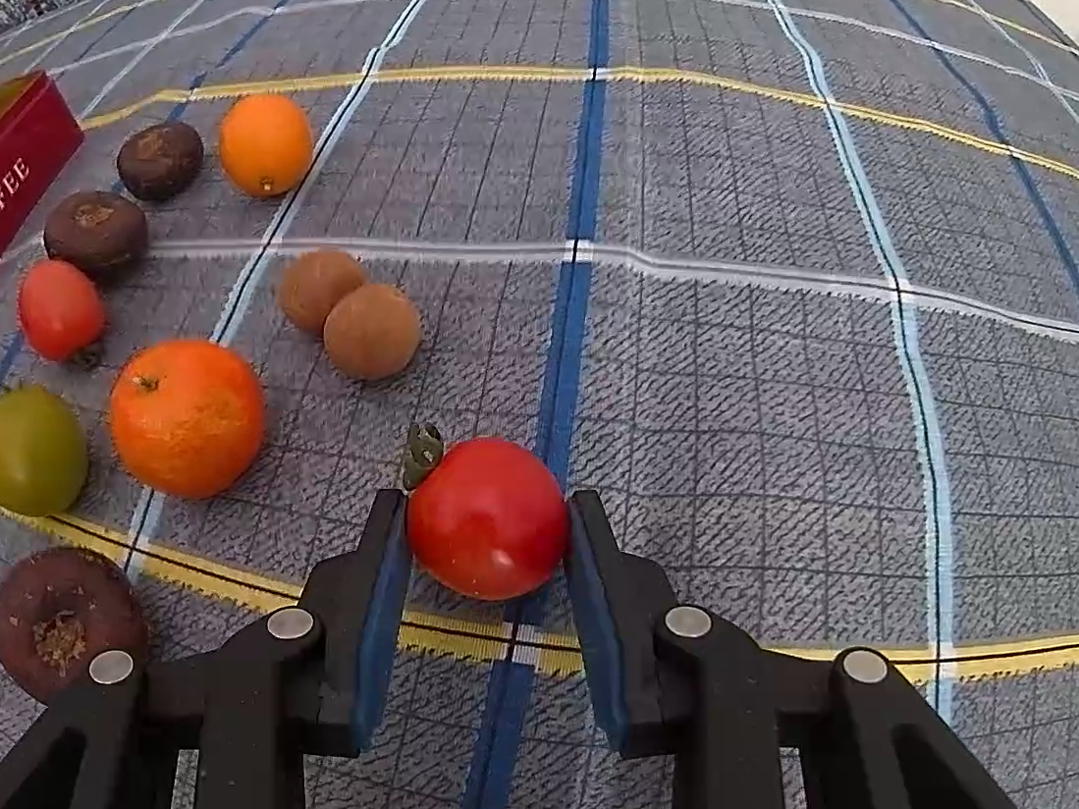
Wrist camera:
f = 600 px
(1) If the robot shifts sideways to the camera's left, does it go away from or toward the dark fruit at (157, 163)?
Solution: Toward.
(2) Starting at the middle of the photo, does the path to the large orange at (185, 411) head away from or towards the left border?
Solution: Towards.
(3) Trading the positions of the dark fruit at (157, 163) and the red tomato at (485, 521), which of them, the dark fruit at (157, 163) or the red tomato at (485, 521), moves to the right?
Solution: The dark fruit.
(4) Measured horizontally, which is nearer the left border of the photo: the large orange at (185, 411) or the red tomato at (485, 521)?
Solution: The large orange.
